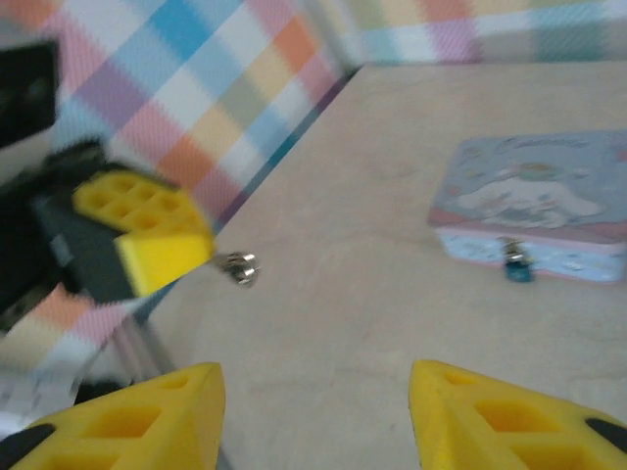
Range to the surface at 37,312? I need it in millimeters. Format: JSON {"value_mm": 693}
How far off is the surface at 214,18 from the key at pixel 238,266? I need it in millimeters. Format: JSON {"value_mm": 690}
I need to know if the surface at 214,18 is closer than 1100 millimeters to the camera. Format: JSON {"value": true}
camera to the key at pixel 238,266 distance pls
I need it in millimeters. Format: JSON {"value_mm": 186}
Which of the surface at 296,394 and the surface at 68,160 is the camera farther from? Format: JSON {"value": "surface at 296,394"}
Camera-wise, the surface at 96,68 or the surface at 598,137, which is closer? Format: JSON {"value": "surface at 598,137"}
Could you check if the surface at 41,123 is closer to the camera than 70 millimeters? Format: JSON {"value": false}
